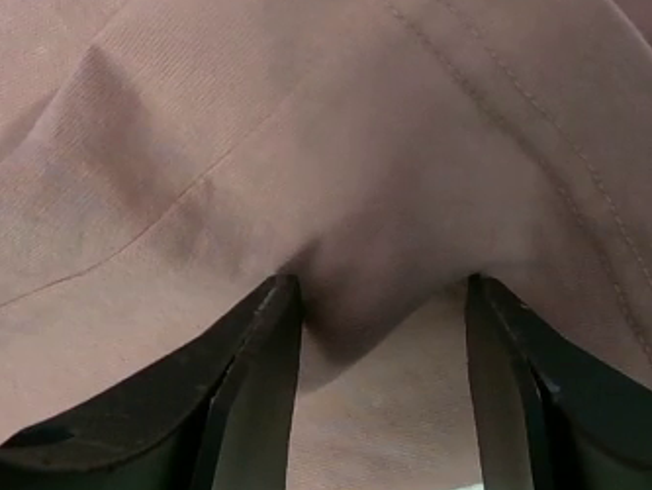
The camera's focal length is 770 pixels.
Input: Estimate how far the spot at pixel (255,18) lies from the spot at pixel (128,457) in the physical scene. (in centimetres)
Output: 8.4 cm
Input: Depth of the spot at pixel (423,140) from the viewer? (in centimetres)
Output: 13.2 cm
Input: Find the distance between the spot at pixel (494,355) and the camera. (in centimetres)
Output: 11.0 cm
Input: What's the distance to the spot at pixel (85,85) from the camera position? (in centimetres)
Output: 13.9 cm
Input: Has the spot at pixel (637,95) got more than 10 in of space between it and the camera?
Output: no
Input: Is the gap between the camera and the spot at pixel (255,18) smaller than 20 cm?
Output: yes
